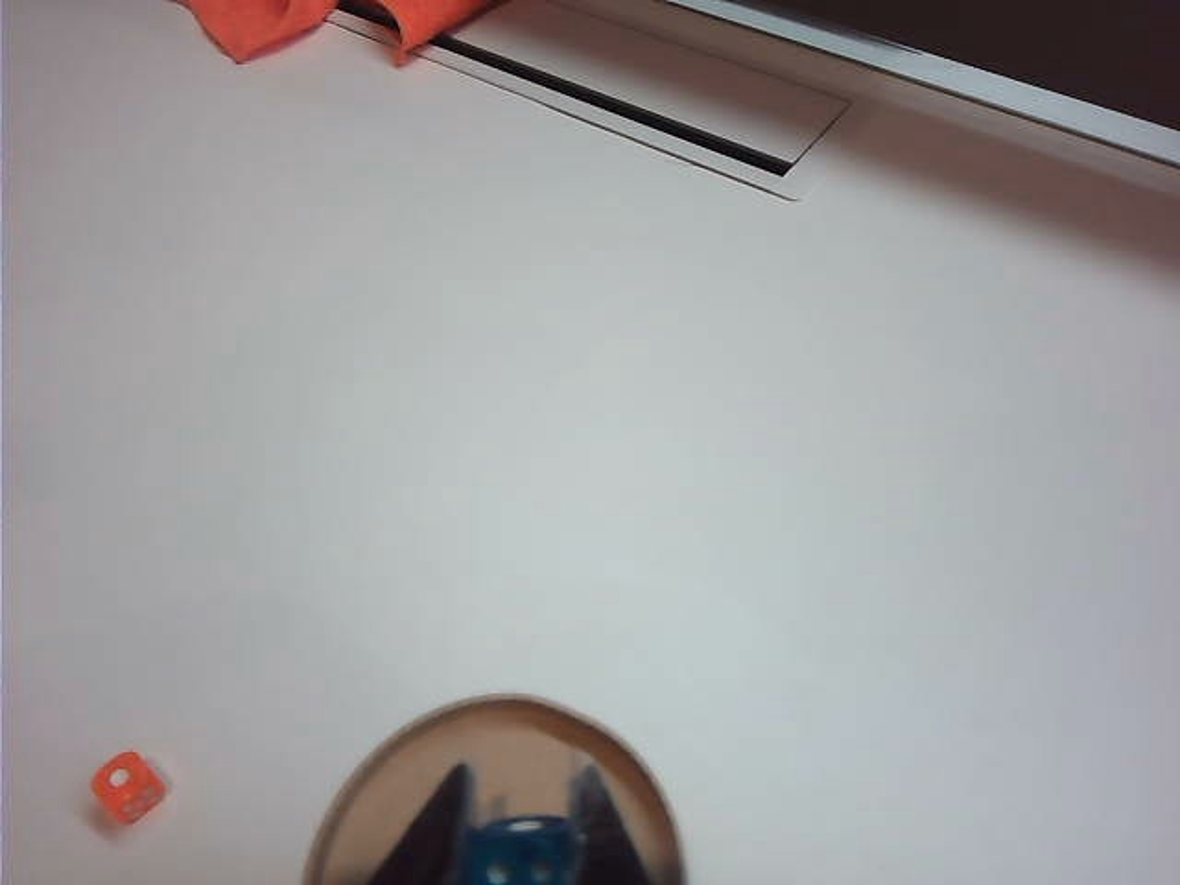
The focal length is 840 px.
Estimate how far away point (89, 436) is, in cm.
27.9
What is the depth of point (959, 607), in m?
0.26
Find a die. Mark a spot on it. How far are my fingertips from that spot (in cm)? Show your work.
Where the fingertips would meet: at (522, 766), depth ≈ 9.6 cm
Die: at (124, 784), depth ≈ 19.7 cm
Ahead = object depth − fingertip depth = 19.7 − 9.6 = 10.1 cm
Right of the fingertips ≈ -10.3 cm
Down from the fingertips ≈ 4.4 cm
Straight-line distance = √(ahead² + right² + down²) = √(10.1² + (-10.3)² + 4.4²) = 15.1 cm
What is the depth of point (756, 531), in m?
0.27
